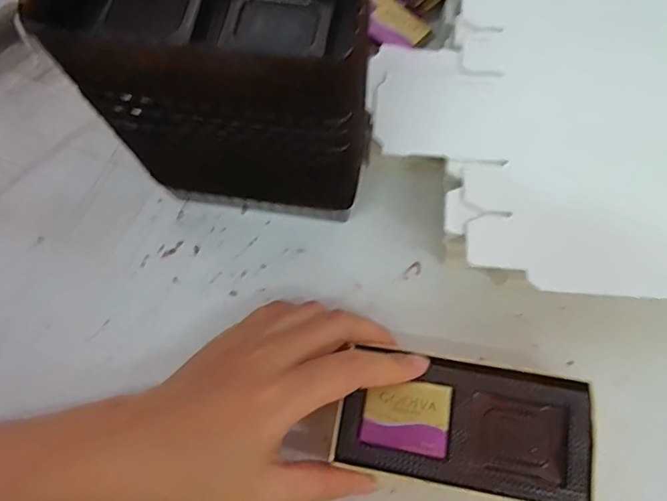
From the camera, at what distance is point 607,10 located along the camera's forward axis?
284mm

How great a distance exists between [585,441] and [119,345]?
240mm

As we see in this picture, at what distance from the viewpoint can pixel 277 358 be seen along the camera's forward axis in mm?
219

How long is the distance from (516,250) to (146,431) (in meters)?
0.190

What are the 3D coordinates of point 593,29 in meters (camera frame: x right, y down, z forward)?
(0.147, -0.125, 0.283)

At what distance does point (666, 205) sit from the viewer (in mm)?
249

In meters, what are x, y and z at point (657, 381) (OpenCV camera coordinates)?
(0.173, 0.070, 0.266)

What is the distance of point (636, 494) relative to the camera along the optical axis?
24.5 centimetres

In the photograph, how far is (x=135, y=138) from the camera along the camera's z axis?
0.231 meters

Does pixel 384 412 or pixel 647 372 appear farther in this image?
pixel 647 372

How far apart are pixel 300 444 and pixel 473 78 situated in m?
0.221

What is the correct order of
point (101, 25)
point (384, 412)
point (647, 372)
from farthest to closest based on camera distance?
point (647, 372) → point (384, 412) → point (101, 25)

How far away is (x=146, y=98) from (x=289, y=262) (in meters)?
0.124

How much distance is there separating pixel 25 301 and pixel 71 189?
0.233 ft

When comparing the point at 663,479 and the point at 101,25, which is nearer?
the point at 101,25

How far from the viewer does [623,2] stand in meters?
0.285

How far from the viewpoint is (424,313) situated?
27.8cm

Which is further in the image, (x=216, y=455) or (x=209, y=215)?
(x=209, y=215)

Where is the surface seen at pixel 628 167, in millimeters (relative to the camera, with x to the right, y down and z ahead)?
(153, -43, 259)

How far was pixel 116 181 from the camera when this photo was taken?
0.309 m

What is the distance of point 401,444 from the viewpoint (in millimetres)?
227

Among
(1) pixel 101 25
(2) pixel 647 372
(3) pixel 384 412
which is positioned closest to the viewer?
(1) pixel 101 25

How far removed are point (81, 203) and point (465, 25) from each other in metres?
0.252
